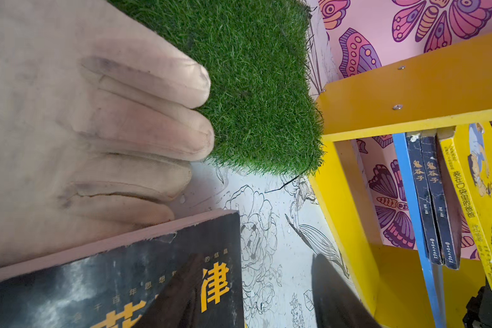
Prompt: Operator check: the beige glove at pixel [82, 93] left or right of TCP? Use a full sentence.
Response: From the hand's current position, the beige glove at pixel [82, 93] is to the left.

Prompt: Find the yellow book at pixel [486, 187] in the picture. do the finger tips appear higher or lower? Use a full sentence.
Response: In the picture, the finger tips appear lower than the yellow book at pixel [486, 187].

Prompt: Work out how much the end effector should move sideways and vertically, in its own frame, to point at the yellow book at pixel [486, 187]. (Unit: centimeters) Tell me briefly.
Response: Move the gripper 28.5 cm right and 7.4 cm down.

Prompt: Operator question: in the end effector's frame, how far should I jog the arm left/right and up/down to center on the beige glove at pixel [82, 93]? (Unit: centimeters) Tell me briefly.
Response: Go 9.2 cm left and 5.9 cm up.

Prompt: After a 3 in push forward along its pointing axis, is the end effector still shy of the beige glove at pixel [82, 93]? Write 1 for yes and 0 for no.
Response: 0

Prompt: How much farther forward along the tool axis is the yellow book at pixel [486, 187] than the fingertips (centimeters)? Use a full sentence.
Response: Ignoring sideways offset, the yellow book at pixel [486, 187] is ahead of the fingertips along the tool axis by 14.7 cm.

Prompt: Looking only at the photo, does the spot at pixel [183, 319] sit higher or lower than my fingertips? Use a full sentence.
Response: The spot at pixel [183, 319] is lower in the photo.

